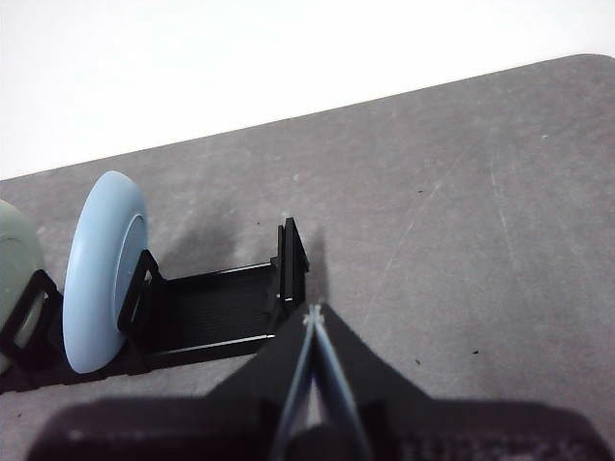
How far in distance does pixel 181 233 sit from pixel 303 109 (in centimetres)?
34.7

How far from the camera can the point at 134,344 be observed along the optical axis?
443 millimetres

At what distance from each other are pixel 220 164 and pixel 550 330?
1.804 ft

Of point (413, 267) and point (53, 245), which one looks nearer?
point (413, 267)

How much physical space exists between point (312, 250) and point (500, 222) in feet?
0.74

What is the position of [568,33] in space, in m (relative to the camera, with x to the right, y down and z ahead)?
(0.452, -0.342, 0.750)

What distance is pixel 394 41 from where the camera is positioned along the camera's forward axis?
75.0cm

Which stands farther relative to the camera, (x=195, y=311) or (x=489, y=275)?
(x=195, y=311)

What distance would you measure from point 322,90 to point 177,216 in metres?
0.35

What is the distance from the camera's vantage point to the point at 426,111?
0.73m

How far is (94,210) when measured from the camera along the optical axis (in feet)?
1.20

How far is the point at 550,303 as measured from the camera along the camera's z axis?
42.2 cm

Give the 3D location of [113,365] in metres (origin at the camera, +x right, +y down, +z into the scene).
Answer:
(-0.201, 0.141, 0.460)

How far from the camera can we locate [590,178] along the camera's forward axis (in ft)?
1.75

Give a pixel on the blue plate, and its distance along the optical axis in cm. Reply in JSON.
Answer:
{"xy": [102, 272], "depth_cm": 36.7}

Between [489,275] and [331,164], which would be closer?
[489,275]

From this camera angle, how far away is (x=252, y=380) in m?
0.09

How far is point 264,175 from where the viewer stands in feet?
2.28
